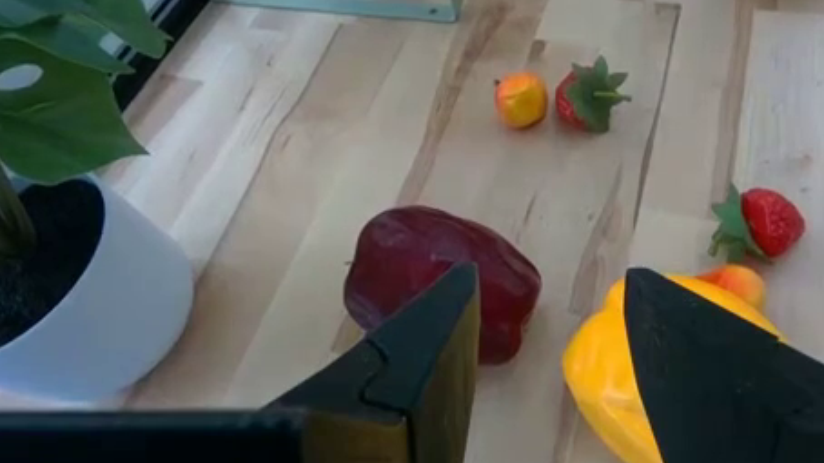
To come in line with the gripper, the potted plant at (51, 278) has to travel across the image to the right.
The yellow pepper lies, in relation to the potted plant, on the right side of it in the image.
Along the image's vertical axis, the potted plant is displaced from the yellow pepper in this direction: up.
